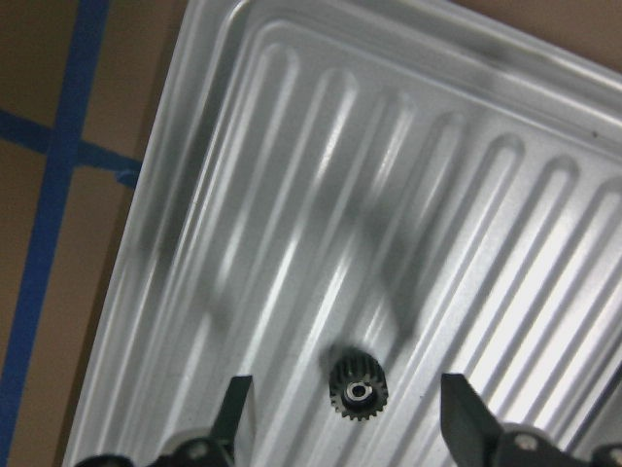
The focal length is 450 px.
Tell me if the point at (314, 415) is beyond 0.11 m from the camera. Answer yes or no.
Yes.

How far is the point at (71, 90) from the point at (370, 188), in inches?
Straight line: 4.2 in.

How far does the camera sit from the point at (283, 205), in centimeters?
It's about 15.9 cm away.

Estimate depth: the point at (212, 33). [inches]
I'd say 5.6 in.

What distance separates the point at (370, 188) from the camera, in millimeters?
The camera is 157 mm from the point at (370, 188).

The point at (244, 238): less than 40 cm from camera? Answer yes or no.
Yes.

